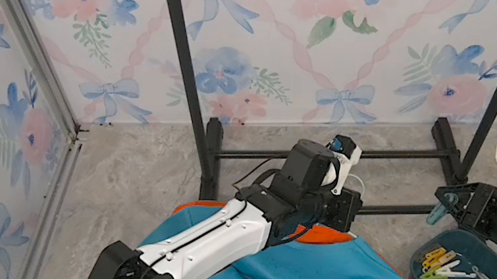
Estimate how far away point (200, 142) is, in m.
0.995
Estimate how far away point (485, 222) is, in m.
0.667
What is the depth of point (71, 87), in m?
1.180
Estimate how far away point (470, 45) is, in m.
1.098
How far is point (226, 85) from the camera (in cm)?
118.3
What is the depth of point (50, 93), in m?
1.148
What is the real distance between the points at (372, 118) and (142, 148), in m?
0.583
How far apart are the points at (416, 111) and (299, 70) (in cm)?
32.6
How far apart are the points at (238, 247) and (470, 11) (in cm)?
76.8
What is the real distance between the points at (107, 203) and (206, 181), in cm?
22.5
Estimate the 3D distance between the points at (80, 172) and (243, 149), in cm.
38.5
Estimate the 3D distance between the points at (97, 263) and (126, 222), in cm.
56.9
